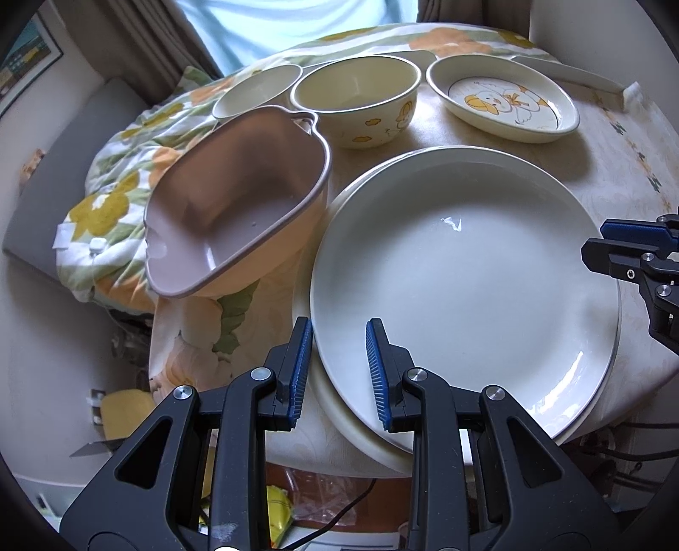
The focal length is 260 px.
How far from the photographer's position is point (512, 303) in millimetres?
121

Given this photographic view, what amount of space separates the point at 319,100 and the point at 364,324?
0.205 metres

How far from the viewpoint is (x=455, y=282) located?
136mm

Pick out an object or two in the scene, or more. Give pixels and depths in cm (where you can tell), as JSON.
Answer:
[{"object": "duck-print dish", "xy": [504, 99], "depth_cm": 20.9}, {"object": "large white plate", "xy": [462, 288], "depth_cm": 13.3}, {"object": "flowered blanket", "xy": [110, 203]}, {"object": "duck-print bowl", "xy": [361, 101], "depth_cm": 23.1}, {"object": "pink bowl", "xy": [238, 211], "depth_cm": 22.2}, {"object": "small white bowl", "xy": [254, 91], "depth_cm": 26.3}]

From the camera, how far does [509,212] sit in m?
0.138

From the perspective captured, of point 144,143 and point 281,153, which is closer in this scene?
point 281,153

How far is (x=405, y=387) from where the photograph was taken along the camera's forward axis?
7.5cm

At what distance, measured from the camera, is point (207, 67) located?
39.79 inches

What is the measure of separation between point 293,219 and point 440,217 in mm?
88

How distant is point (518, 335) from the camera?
11.2 cm

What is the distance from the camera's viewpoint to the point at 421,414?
6.2 cm

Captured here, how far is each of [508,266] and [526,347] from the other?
4.9cm

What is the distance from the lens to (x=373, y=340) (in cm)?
10.1

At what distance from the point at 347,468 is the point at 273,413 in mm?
95

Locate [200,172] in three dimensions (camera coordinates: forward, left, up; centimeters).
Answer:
(20.6, 12.8, 8.0)

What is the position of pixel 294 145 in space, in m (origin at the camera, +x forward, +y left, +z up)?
(0.185, 0.034, 0.088)

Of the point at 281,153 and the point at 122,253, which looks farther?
the point at 122,253

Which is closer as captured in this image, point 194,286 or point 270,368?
point 270,368
